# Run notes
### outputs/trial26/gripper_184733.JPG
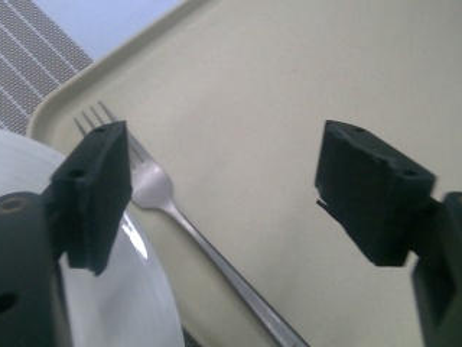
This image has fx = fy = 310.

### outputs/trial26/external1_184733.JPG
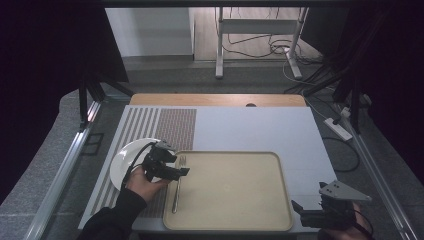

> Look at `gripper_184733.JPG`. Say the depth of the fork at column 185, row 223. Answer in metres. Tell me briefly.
0.164 m or so.
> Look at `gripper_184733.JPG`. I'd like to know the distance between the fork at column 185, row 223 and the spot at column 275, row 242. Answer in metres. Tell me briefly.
Around 0.051 m.
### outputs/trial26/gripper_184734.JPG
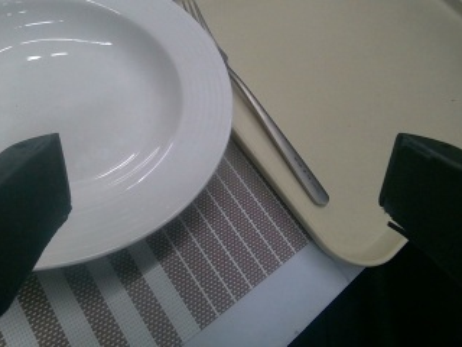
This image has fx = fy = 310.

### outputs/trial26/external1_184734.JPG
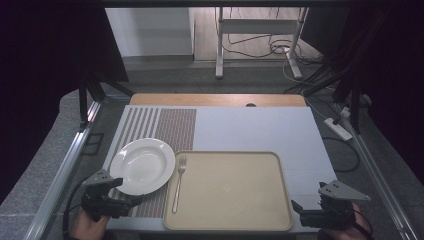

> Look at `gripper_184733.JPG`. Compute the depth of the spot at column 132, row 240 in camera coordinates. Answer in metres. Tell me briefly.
0.131 m or so.
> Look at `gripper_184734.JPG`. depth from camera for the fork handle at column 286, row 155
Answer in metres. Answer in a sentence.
Its depth is about 0.229 m.
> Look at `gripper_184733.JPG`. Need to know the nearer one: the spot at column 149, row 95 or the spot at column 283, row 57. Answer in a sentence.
I'd say the spot at column 149, row 95.
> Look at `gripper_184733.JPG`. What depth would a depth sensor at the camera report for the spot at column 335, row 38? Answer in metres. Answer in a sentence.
The camera is 0.230 m from the spot at column 335, row 38.
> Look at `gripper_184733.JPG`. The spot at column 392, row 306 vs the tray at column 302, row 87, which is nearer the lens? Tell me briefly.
Looks like the spot at column 392, row 306.
